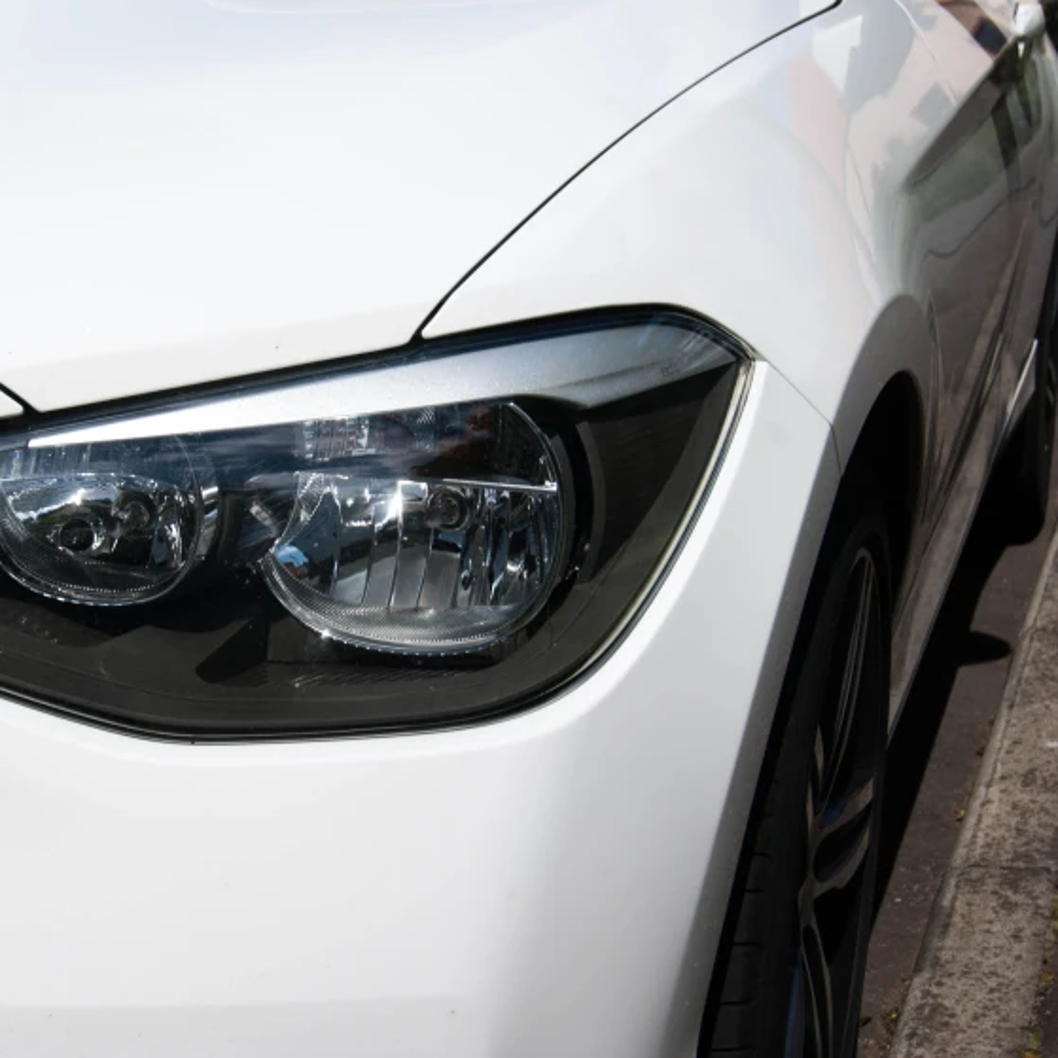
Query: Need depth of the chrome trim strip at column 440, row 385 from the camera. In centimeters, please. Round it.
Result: 148
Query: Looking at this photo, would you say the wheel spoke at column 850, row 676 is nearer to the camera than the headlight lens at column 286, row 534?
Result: no
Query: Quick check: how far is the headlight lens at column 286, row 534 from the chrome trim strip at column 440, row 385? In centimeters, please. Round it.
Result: 12
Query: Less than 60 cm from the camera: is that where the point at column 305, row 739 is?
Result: no
